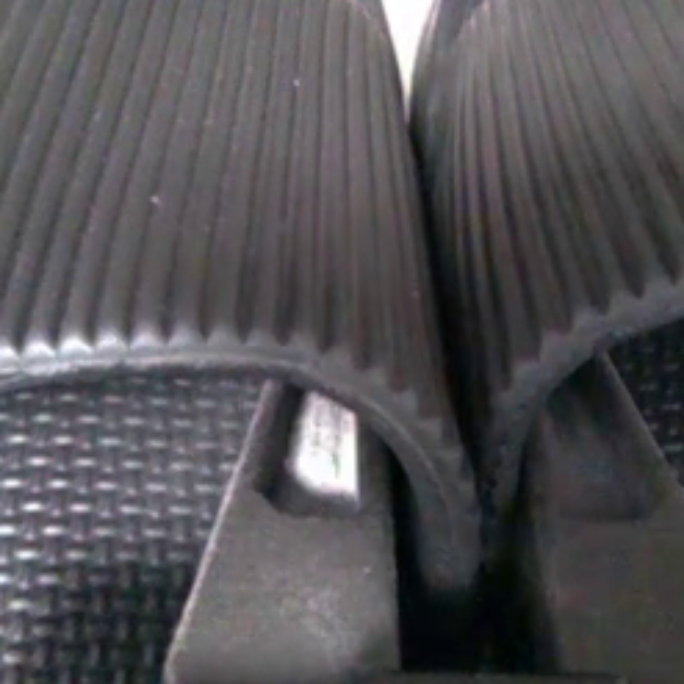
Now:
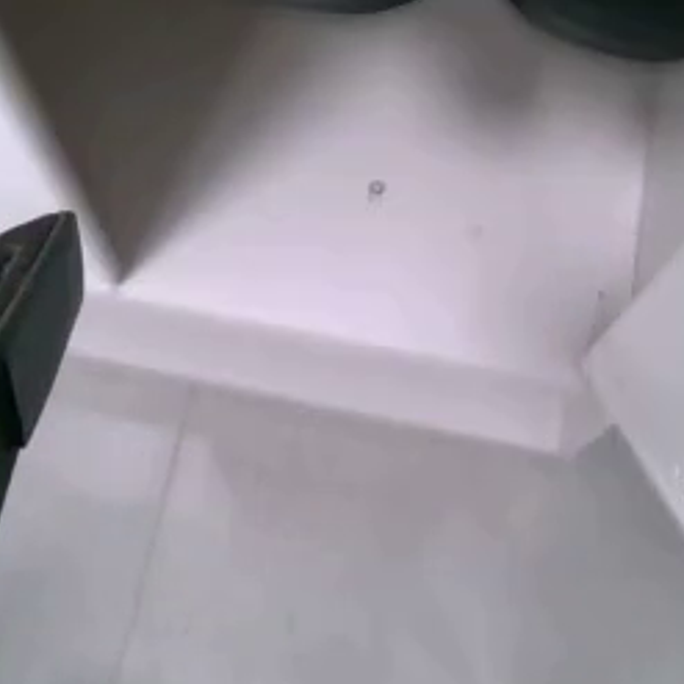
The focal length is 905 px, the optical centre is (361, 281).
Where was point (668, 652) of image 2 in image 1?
out of view
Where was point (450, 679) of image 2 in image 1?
out of view
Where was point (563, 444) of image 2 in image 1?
out of view
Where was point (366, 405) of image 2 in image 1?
out of view
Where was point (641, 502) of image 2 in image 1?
out of view
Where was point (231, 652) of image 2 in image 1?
out of view
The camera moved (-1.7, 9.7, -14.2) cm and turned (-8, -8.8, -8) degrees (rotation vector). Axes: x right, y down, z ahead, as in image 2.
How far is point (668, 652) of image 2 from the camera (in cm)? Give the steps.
Match in image 1: out of view, so can't triangulate
Estimated depth ≈ 57.1 cm
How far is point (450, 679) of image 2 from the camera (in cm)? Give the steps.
Match in image 1: out of view, so can't triangulate
Estimated depth ≈ 56.3 cm
